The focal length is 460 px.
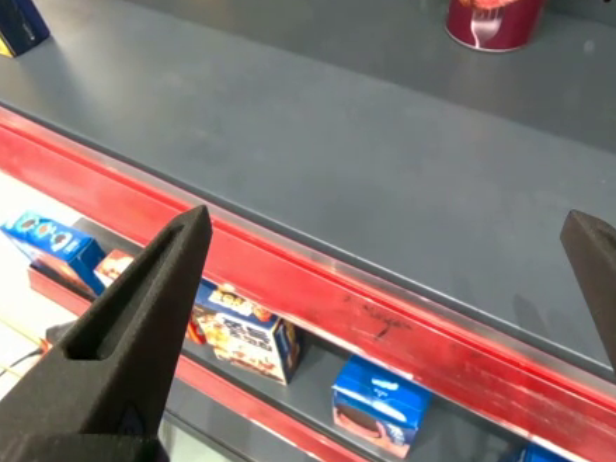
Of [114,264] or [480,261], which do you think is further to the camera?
[114,264]

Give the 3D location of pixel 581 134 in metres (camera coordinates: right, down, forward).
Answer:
(0.186, -0.066, 0.290)

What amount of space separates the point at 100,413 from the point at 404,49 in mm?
346

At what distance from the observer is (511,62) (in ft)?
1.104

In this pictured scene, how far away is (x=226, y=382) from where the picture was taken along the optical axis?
621mm

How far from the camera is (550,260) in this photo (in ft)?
0.784

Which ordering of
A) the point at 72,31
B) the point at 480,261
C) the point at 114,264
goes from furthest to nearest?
the point at 114,264 > the point at 72,31 > the point at 480,261

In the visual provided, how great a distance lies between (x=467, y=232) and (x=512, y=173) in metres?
0.057

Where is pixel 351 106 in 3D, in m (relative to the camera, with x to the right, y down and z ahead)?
(0.031, -0.088, 0.317)

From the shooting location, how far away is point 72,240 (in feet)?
2.296

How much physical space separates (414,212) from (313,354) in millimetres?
407

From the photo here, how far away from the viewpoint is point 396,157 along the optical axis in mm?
287

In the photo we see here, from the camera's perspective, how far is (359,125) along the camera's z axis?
0.306 meters

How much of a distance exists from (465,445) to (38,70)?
1.870ft

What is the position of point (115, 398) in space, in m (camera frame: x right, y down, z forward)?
(-0.030, 0.027, 0.076)

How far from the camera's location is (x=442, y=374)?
0.849 feet

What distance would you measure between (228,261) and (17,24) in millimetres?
239

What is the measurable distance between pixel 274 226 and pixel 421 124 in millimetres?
125

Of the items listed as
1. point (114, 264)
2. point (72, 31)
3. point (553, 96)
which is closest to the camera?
point (553, 96)

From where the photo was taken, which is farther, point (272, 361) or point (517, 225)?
point (272, 361)

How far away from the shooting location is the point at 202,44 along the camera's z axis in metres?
0.371

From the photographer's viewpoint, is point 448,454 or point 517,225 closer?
point 517,225

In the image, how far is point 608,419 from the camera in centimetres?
21.2
